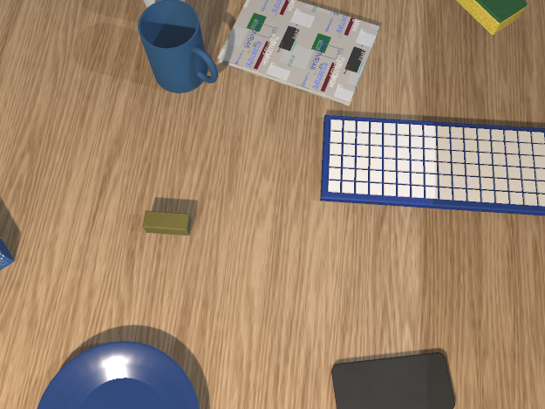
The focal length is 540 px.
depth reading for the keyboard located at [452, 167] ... 757 mm.
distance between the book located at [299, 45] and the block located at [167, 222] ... 343 mm.
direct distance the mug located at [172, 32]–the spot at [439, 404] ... 628 mm.
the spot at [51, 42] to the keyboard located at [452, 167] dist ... 640 mm.
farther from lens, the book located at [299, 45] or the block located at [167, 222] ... The book.
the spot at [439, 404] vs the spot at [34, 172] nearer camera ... The spot at [439, 404].
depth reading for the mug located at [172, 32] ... 804 mm.
